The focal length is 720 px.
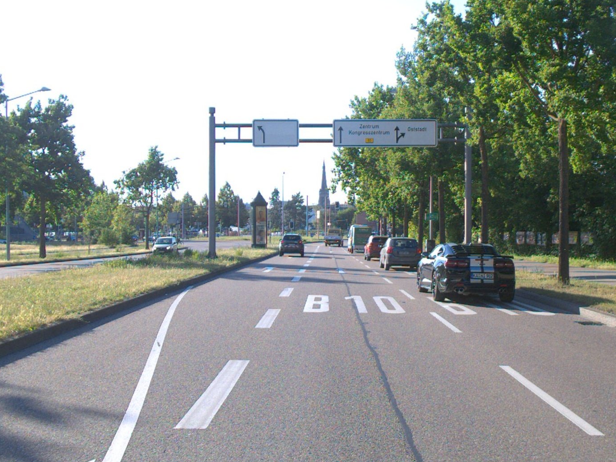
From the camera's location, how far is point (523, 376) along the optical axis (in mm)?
7835

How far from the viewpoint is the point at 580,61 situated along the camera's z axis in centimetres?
2215

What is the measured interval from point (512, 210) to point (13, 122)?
114 ft

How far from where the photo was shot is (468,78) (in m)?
29.4

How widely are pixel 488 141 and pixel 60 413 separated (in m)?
28.2

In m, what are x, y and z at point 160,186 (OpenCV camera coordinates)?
(-16.07, -4.64, 79.76)

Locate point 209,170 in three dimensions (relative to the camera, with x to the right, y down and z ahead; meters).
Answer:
(-4.67, -2.73, 34.84)

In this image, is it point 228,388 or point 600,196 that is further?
point 600,196

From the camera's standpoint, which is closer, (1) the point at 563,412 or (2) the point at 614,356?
(1) the point at 563,412

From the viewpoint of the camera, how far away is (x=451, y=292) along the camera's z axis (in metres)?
16.2

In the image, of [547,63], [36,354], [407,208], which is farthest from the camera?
[407,208]

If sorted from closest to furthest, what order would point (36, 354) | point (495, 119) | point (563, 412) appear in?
point (563, 412), point (36, 354), point (495, 119)

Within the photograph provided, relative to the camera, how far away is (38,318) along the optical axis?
1057 cm

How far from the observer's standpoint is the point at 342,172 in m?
58.5

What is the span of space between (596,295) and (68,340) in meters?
11.5

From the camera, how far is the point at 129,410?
629 centimetres

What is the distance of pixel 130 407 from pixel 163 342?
12.1ft

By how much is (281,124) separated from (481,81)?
38.4 ft

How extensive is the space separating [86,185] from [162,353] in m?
43.4

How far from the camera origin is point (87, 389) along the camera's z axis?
705cm

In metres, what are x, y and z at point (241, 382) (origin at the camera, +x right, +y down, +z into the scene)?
(-0.68, 1.48, 7.47)

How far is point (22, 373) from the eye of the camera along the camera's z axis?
7.82 meters

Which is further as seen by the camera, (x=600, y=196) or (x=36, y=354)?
(x=600, y=196)
